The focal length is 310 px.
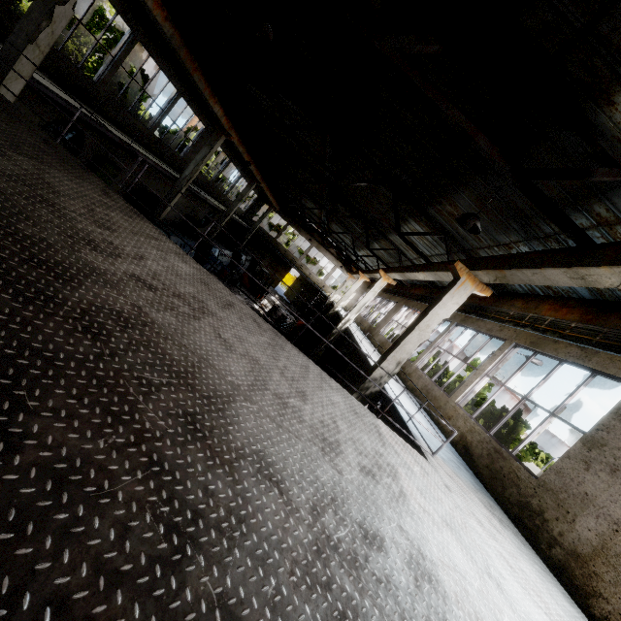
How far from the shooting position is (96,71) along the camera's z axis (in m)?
23.5

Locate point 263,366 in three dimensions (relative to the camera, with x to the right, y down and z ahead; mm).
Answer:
(-495, 587, 3266)

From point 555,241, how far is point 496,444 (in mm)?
5128

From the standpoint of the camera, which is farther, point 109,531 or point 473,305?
point 473,305

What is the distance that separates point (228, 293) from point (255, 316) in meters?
0.54

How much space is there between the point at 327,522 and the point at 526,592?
3269mm

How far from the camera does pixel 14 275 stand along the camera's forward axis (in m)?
1.69

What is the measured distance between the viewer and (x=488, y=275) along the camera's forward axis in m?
7.32

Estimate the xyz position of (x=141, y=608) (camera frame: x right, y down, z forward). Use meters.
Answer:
(-0.51, 0.89, 0.93)

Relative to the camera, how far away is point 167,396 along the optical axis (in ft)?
5.87

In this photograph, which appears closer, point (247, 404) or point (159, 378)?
point (159, 378)

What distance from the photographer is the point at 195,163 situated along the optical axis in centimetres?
1750

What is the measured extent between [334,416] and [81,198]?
3.75 metres

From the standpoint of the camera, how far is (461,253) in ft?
40.6

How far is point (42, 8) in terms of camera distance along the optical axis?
755 cm

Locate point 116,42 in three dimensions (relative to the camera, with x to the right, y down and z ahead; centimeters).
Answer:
(-1416, -1963, 2272)

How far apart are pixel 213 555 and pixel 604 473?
23.1 feet

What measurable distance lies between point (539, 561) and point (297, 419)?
535cm

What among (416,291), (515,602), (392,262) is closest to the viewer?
(515,602)

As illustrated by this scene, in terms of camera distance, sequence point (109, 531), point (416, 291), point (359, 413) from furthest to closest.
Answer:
point (416, 291)
point (359, 413)
point (109, 531)

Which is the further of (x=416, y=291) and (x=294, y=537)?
(x=416, y=291)

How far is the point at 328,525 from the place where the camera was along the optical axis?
1886 millimetres

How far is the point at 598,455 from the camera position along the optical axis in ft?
18.3
